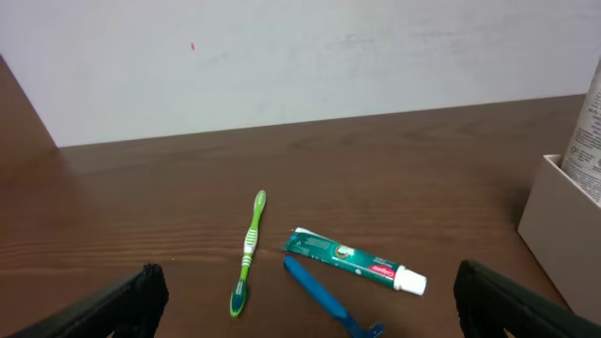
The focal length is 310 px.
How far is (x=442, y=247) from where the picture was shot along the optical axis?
0.307m

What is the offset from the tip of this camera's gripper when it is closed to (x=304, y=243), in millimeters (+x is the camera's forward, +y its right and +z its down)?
(223, 3, 43)

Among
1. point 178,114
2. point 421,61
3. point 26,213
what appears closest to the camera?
point 26,213

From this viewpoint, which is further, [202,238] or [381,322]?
[202,238]

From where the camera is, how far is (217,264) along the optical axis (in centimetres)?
32.1

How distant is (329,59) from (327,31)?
0.047 metres

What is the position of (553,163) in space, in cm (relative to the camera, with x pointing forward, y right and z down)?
(25.0, 20.8, -0.5)

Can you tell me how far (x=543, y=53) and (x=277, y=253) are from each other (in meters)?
0.588

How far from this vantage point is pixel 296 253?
320mm

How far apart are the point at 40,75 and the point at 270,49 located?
43.0 centimetres

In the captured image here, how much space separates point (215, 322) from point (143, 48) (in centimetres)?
48.2

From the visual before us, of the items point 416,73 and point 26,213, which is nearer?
point 26,213

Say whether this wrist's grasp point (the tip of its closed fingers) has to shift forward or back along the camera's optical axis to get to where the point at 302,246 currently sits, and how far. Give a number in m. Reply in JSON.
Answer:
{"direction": "forward", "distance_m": 0.220}

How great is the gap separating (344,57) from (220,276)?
41.9cm

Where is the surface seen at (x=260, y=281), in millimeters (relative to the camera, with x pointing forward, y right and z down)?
(297, -41, 109)

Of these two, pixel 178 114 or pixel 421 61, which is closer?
pixel 421 61

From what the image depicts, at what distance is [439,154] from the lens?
0.455 m

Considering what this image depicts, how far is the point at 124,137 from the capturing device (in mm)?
628

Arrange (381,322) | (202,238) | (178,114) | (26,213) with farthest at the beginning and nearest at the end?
(178,114) → (26,213) → (202,238) → (381,322)

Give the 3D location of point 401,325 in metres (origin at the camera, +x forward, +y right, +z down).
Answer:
(0.243, 0.079, 0.125)

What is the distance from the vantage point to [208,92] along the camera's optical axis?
578 mm

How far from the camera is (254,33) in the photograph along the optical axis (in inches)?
20.46

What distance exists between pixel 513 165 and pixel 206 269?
41.3 centimetres

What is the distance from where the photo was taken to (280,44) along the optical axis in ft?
1.738

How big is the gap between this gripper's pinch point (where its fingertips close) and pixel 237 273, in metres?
0.234

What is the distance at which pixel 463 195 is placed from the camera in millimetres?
370

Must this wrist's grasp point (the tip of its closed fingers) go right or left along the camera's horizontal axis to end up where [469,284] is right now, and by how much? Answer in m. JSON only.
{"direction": "right", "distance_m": 0.049}
